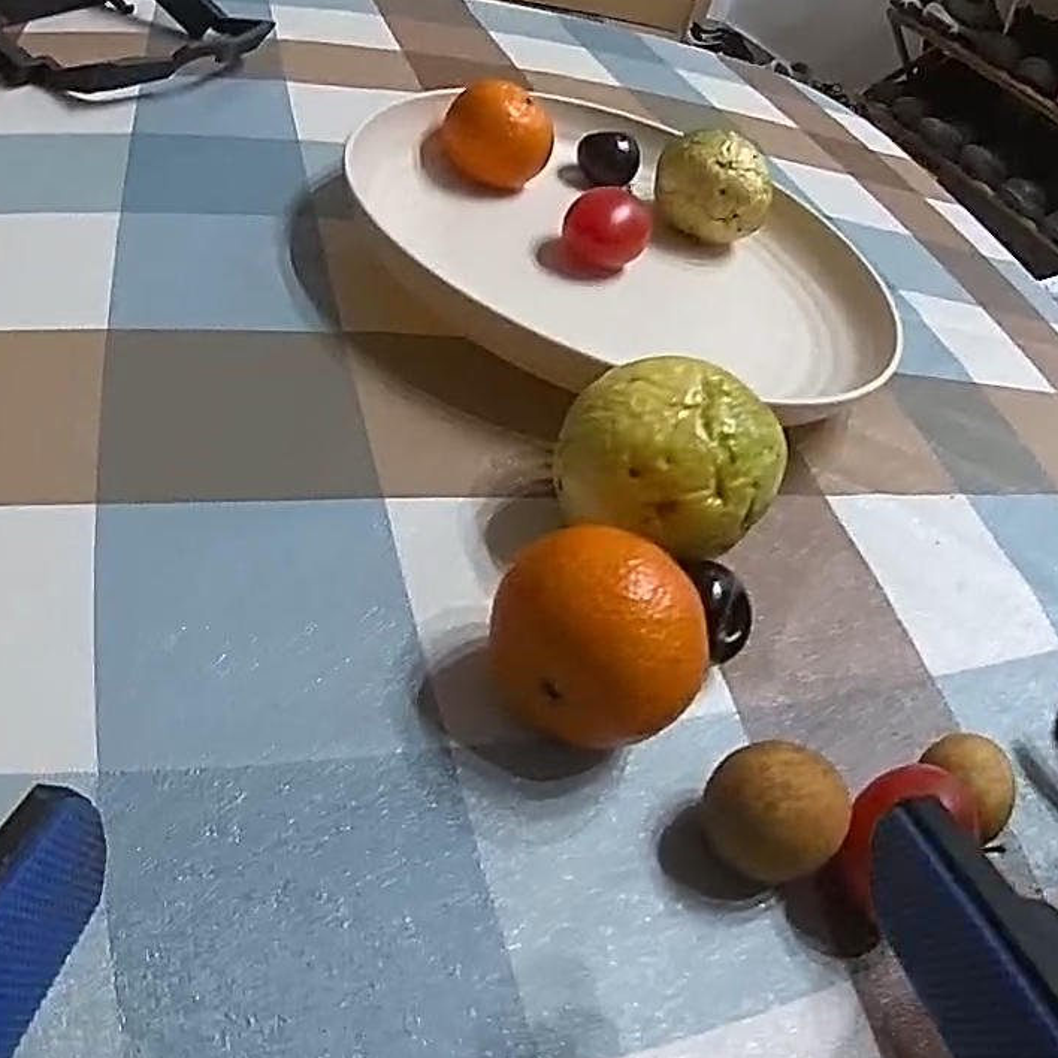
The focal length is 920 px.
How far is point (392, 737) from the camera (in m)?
0.199
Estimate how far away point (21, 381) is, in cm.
24.2
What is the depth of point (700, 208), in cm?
37.4
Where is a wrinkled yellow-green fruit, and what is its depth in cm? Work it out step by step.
Location: (671, 452)
Edges: (565, 416), (778, 487)
Apparent size = √((778 - 565)² + (487 - 416)²) = 225 px
Physical size ≈ 5.7 cm
Distance from the camera = focal length × physical size / apparent size = 920 × 5.7 / 225 = 23.3 cm
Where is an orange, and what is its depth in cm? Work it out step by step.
Location: (596, 620)
Edges: (599, 525), (599, 749)
Apparent size = 749 - 525 = 224 px
Physical size ≈ 4.7 cm
Distance from the camera = focal length × physical size / apparent size = 920 × 4.7 / 224 = 19.3 cm
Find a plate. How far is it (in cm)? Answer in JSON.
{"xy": [788, 310], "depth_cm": 38.0}
